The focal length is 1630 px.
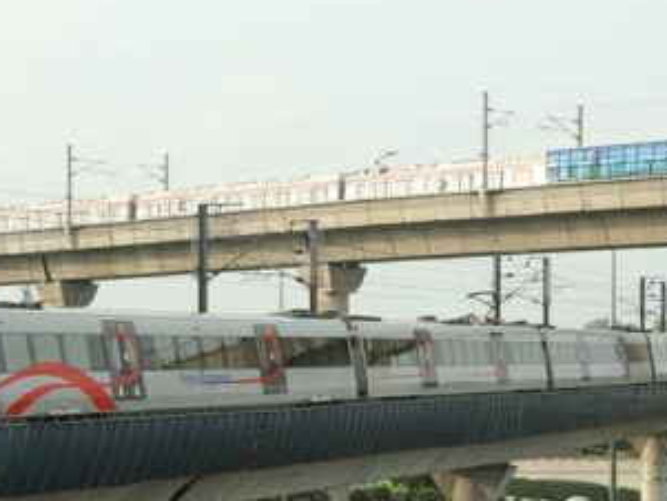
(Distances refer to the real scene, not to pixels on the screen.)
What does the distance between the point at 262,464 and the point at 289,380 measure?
463 centimetres

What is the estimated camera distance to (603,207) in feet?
223

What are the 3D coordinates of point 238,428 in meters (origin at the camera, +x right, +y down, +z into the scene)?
(-2.02, 3.77, 34.42)

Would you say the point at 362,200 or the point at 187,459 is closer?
the point at 187,459

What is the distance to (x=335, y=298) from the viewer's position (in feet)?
257

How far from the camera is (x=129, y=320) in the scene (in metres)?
35.1

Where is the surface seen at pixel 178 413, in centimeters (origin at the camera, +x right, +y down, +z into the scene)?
(-339, 356, 3559)

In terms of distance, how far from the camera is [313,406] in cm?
3769

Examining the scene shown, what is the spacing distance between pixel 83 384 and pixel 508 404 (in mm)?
17727

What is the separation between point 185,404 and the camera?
36379 millimetres

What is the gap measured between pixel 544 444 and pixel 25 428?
1090 inches

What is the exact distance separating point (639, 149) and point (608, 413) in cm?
1947

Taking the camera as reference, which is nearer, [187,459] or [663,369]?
[187,459]

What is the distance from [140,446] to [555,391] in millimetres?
23171

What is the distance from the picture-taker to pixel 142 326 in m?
35.4

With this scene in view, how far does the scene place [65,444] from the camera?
29.9 metres

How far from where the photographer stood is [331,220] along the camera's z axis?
75.7m

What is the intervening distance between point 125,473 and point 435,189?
48778 millimetres

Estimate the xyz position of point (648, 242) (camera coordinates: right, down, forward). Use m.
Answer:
(13.25, -0.32, 68.81)

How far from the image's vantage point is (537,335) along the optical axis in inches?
2187
